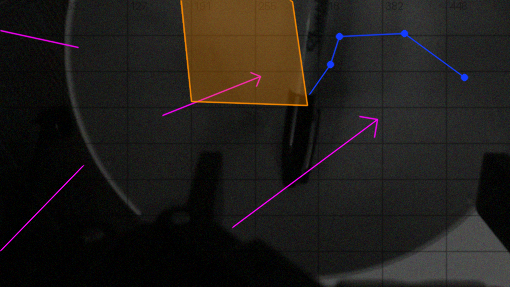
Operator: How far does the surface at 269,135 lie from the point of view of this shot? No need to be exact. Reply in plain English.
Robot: The picture puts the surface at 269,135 at a depth of 25 centimetres.
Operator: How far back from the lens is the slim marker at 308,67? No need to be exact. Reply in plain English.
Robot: The slim marker at 308,67 sits 23 centimetres from the camera.
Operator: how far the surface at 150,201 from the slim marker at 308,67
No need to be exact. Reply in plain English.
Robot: Measured point to point, the surface at 150,201 and the slim marker at 308,67 are 9 centimetres apart.
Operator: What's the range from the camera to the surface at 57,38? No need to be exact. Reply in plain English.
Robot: The distance between the lens and the surface at 57,38 is 101 centimetres.
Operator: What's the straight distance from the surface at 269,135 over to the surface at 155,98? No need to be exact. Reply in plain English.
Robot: The distance of the surface at 269,135 from the surface at 155,98 is about 7 centimetres.
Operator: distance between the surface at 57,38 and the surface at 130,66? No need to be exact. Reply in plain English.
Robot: The straight-line distance between the surface at 57,38 and the surface at 130,66 is 90 centimetres.
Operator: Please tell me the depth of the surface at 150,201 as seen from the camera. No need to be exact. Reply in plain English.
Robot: The z-distance from the camera to the surface at 150,201 is 20 centimetres.
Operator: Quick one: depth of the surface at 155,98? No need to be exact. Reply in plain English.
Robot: The distance between the camera and the surface at 155,98 comes out to 22 centimetres.
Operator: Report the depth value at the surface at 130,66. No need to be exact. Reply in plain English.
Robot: The distance from the camera to the surface at 130,66 is 20 centimetres.
